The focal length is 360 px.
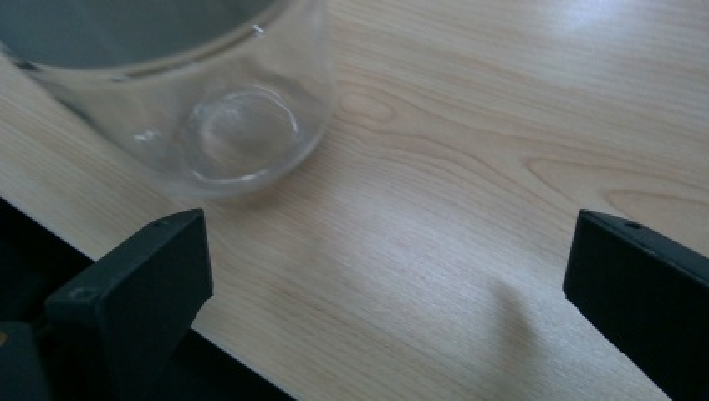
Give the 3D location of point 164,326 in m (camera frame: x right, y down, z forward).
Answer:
(-0.036, 0.024, 0.069)

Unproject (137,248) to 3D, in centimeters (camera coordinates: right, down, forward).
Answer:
(-4.0, 0.9, 6.7)

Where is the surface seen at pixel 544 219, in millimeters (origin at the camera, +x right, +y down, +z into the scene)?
(65, 7, 123)

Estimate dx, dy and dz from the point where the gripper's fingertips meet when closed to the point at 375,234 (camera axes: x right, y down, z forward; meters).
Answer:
(-0.002, 0.005, 0.012)

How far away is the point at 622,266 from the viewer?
71mm

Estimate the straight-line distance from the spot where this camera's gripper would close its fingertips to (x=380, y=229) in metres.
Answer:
0.013

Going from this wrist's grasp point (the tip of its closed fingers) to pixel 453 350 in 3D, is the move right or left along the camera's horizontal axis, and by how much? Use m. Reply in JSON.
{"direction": "right", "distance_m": 0.020}

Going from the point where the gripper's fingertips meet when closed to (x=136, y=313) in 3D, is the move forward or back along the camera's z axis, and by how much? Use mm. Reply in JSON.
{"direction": "back", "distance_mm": 51}

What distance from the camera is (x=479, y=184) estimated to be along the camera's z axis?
131 mm

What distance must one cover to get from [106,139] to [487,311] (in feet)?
0.527

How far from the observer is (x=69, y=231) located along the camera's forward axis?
0.131m

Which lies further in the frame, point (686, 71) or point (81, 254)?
point (686, 71)

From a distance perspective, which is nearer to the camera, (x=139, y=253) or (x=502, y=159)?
(x=139, y=253)

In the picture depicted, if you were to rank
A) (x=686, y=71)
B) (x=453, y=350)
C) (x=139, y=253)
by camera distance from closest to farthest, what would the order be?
1. (x=139, y=253)
2. (x=453, y=350)
3. (x=686, y=71)

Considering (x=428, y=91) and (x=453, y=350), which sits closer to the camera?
(x=453, y=350)

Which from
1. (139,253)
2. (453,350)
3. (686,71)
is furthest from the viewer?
(686,71)

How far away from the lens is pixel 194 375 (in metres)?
0.104

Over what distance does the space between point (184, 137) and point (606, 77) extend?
0.581 feet

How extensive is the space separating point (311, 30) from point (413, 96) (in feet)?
0.211

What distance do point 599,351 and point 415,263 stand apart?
0.188 feet

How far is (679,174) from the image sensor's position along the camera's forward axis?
129 mm

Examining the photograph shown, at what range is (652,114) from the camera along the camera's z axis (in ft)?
0.464

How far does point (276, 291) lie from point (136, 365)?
5.7 centimetres

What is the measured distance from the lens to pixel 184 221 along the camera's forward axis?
3.08 inches

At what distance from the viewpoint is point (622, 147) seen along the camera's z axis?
5.32 inches

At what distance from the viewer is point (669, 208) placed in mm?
123

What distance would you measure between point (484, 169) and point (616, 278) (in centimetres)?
6.7
